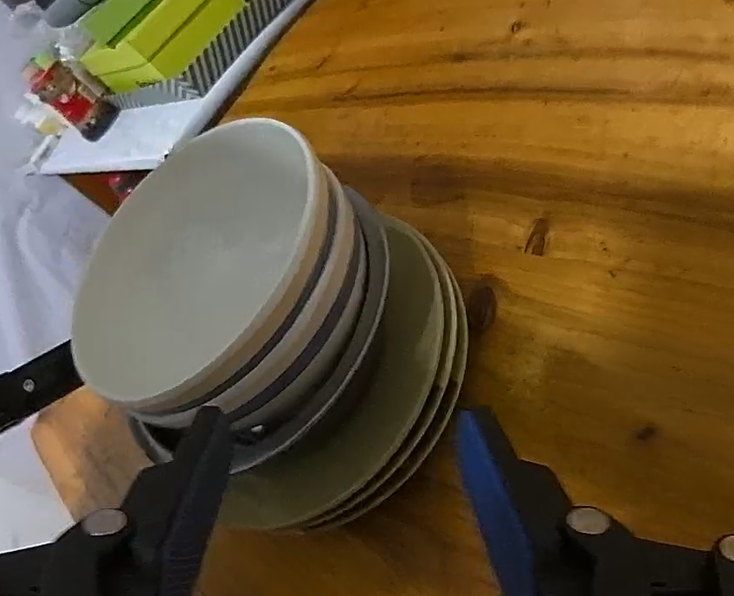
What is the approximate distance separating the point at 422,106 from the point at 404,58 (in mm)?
68

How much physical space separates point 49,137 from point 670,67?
42.41 inches

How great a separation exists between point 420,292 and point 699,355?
0.105 metres

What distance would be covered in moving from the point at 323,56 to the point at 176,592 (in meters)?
0.427

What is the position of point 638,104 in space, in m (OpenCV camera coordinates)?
(0.133, -0.092, 0.222)

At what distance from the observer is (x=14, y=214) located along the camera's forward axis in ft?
3.187

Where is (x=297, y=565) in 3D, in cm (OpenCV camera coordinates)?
(-2.8, 11.1, 19.9)

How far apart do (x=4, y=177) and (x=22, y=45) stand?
0.967ft

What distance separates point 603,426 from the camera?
0.543 ft

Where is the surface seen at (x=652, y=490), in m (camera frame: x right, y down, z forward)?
(0.092, 0.062, 0.145)

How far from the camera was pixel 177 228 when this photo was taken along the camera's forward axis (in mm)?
204

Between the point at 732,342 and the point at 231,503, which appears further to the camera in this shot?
the point at 231,503

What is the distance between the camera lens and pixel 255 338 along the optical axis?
13.7cm

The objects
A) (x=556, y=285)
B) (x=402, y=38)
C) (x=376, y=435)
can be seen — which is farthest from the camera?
(x=402, y=38)

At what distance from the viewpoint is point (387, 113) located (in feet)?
1.058

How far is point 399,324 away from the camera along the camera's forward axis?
194 millimetres

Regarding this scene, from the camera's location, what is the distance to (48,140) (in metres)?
0.904

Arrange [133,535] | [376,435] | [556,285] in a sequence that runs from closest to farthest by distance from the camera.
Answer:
[133,535]
[376,435]
[556,285]

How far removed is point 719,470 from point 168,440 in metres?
0.193

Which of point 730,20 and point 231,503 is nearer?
point 231,503

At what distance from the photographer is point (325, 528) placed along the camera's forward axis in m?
0.185

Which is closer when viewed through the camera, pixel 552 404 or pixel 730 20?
pixel 552 404

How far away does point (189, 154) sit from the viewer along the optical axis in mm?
199
